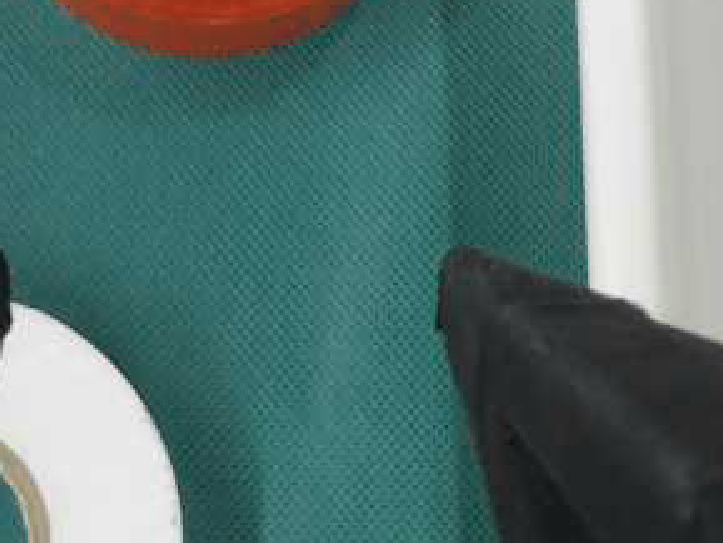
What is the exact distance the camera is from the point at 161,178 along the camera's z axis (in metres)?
0.266

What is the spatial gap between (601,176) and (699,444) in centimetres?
13.6

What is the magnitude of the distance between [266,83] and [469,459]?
0.070m

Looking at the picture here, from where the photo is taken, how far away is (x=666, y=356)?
0.116 metres

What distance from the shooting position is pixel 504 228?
27.2 cm

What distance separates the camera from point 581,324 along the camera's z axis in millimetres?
125

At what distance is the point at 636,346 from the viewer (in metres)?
0.118

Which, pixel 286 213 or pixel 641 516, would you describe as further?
pixel 286 213

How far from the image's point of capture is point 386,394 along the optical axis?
26.5 centimetres

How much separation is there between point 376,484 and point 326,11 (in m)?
0.077

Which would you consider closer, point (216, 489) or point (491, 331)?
point (491, 331)

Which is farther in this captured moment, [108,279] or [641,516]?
[108,279]

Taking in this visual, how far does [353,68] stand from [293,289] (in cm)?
3.9

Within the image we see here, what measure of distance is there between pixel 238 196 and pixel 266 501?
1.97 inches

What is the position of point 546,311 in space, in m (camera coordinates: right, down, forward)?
(0.014, 0.003, 0.129)

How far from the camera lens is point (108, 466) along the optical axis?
0.788 feet

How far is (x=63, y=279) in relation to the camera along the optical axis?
261mm

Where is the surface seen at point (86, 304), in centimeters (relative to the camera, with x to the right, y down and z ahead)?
(-4.4, 0.5, 26.0)

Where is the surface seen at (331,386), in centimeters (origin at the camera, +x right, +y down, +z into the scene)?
(-0.5, 1.9, 26.4)

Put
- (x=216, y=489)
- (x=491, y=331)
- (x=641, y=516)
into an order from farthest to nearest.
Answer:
1. (x=216, y=489)
2. (x=491, y=331)
3. (x=641, y=516)

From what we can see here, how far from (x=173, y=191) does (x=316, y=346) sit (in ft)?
0.113

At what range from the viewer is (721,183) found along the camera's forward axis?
0.277 meters

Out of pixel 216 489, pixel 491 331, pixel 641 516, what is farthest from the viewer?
pixel 216 489
